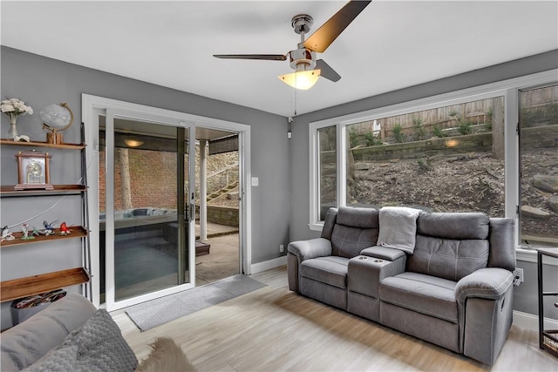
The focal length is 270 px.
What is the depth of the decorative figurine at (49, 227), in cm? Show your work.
Edge pixels: (42, 221), (57, 221)
Actual size: about 12.8 cm
Apparent size = 57 - 42 = 15 px
Distance from the camera = focal length * actual size / apparent size = 270 * 12.8 / 15 = 230.4 cm
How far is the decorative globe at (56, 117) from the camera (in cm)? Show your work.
Edge pixels: (39, 117), (73, 117)
Actual size: about 28.3 cm
Apparent size = 73 - 39 = 34 px
Distance from the camera = focal length * actual size / apparent size = 270 * 28.3 / 34 = 224.7 cm
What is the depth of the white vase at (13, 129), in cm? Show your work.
Edge pixels: (13, 115), (13, 140)
Actual size: about 20.3 cm
Apparent size = 140 - 115 = 25 px
Distance from the camera = focal length * actual size / apparent size = 270 * 20.3 / 25 = 219.2 cm
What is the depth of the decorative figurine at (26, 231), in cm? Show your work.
Edge pixels: (27, 223), (27, 240)
Actual size: about 13.5 cm
Apparent size = 240 - 223 = 17 px
Distance from the camera = focal length * actual size / apparent size = 270 * 13.5 / 17 = 214.4 cm
